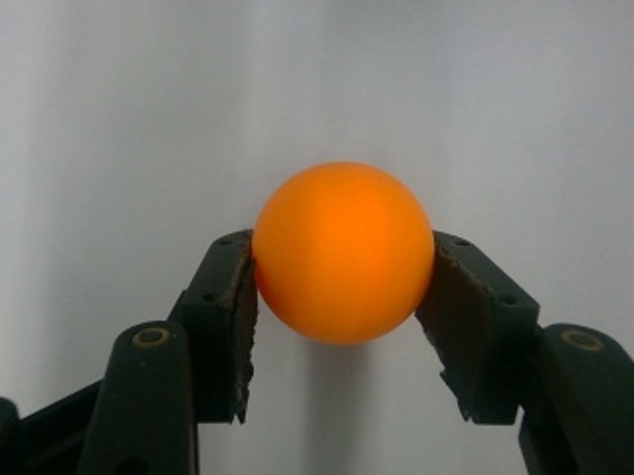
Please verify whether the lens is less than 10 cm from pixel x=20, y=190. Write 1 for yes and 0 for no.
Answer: 0
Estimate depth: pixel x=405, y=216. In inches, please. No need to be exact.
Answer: approx. 3 in
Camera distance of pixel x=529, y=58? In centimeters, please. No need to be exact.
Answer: approx. 15 cm
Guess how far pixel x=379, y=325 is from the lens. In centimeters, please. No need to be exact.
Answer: approx. 8 cm
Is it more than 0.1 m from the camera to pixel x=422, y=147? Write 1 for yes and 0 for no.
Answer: 1
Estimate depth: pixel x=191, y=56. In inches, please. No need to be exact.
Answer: approx. 6 in
